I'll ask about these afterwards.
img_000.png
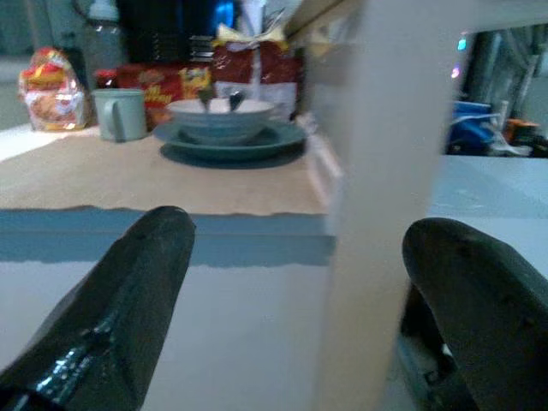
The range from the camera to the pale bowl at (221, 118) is 46 cm.
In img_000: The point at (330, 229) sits 37 cm from the camera.
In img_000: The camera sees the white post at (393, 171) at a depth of 35 cm.
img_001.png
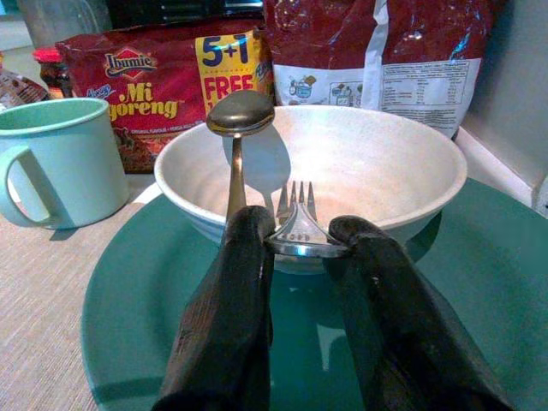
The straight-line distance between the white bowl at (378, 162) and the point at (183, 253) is 13 cm.
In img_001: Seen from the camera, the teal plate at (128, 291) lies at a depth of 16 cm.
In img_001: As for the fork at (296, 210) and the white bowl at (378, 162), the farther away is the white bowl.
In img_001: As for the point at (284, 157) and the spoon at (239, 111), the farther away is the point at (284, 157).
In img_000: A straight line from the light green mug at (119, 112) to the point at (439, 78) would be 48 cm long.
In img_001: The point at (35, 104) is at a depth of 27 cm.
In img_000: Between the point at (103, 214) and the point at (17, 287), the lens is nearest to the point at (103, 214).
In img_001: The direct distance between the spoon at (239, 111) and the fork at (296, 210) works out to 12 cm.
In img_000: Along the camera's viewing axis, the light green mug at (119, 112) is 57 cm out.
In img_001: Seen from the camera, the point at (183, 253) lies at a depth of 20 cm.
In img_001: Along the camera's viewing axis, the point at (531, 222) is 18 cm out.
